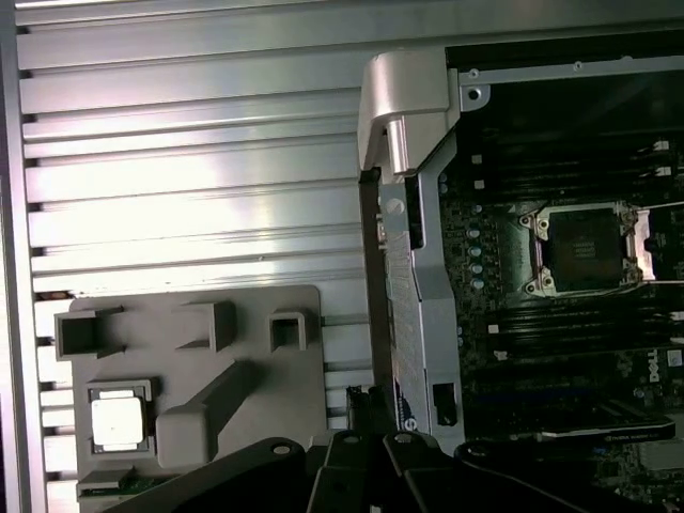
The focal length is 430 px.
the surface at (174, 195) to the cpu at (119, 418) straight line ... 19.4 centimetres
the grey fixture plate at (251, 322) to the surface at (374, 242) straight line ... 12.5 centimetres
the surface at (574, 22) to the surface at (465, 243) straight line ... 21.6 centimetres
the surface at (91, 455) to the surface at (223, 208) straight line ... 23.4 centimetres
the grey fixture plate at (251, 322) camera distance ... 36.3 centimetres
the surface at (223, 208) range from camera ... 36.8 centimetres
